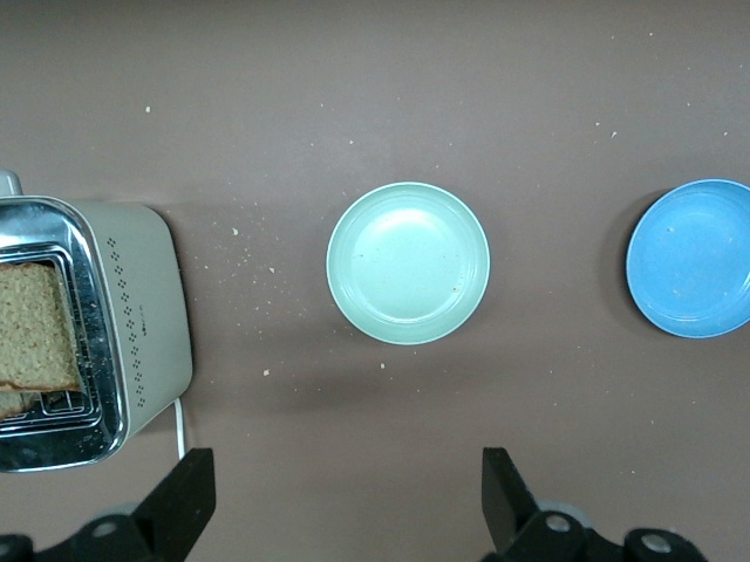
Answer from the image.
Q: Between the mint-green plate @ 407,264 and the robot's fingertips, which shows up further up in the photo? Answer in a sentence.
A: The mint-green plate @ 407,264 is further up in the photo.
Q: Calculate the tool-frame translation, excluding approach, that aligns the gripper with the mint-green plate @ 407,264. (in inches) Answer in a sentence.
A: You point straight at the mint-green plate after moving 1.8 inches right and 2.1 inches up.
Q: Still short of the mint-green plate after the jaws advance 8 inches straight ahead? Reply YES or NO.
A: YES
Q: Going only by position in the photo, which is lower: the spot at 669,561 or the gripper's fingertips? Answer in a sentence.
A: The spot at 669,561 is lower in the photo.
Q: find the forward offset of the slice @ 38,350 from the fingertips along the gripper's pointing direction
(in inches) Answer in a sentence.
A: Along where the gripper points, the separation between its tips and the slice @ 38,350 is 8.7 inches.
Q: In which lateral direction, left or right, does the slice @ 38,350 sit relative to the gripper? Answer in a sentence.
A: In the photo, the slice @ 38,350 is found to the left of the gripper.
